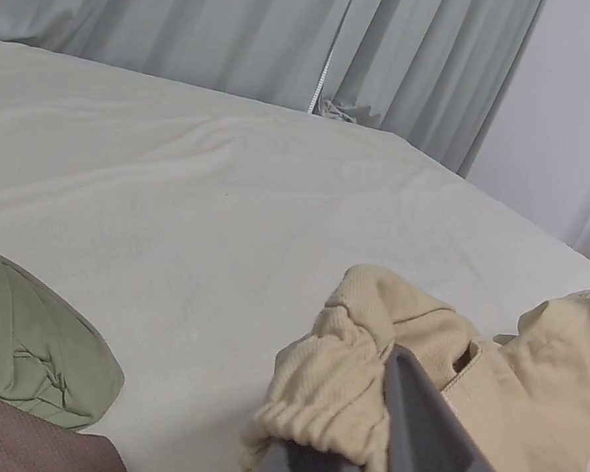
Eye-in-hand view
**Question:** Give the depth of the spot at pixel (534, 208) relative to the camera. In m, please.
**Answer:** approx. 1.87 m

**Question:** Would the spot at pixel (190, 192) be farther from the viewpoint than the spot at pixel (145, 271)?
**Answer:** yes

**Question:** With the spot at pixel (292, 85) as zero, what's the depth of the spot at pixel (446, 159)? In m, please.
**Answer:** approx. 0.68 m

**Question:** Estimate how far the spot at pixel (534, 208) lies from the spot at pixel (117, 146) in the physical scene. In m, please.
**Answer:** approx. 2.25 m

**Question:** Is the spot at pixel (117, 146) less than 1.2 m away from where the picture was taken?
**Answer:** yes

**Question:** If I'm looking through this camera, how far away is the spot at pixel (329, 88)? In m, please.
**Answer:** approx. 1.33 m

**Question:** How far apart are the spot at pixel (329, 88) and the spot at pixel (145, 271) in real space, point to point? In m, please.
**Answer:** approx. 1.22 m

